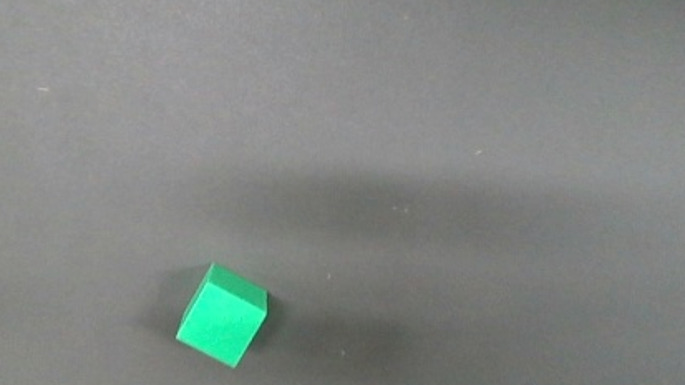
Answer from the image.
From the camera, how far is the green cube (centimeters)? about 32.6 cm
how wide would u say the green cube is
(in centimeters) about 3.8 cm
